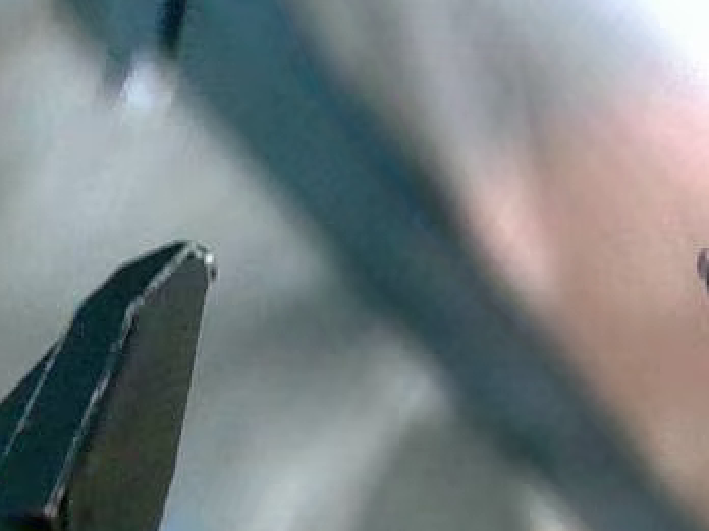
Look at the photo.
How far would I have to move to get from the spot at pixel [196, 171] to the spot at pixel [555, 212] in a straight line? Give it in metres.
~0.410 meters
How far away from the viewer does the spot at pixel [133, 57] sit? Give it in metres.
I'd say 0.674 meters.
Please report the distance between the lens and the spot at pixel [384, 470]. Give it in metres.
0.663 meters or so.
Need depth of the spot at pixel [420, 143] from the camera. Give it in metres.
That's 0.444 meters.
